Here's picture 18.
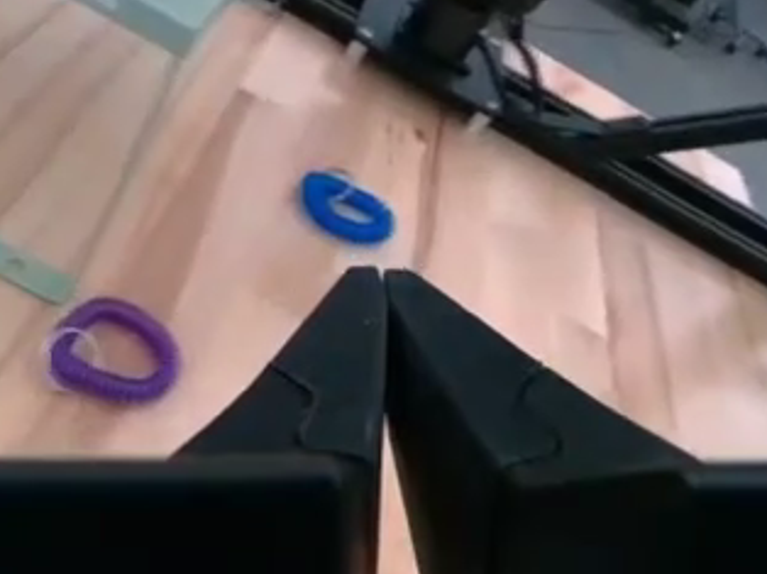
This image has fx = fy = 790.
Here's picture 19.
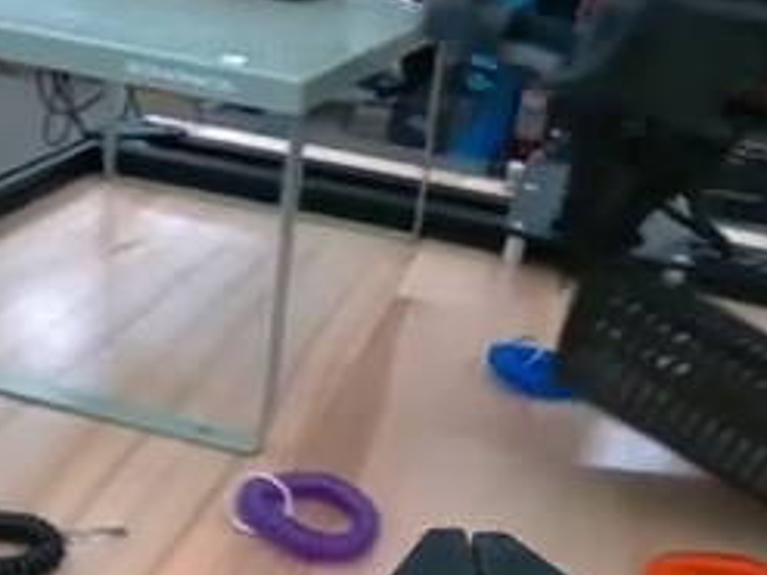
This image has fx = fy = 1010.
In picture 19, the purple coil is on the left.
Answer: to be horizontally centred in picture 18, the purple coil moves right.
